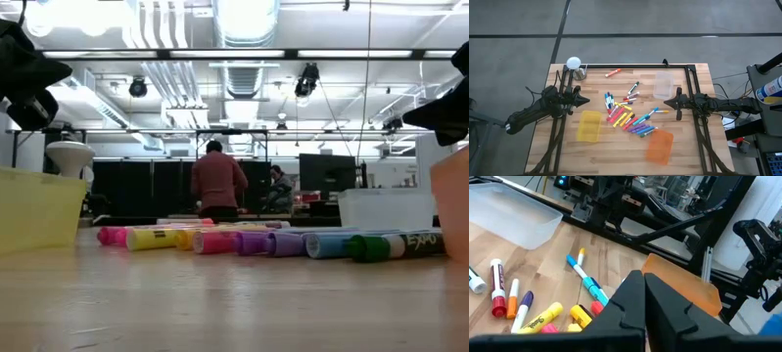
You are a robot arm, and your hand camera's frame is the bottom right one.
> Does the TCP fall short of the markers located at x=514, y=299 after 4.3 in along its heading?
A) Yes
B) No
A
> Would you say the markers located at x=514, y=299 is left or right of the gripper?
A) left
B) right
A
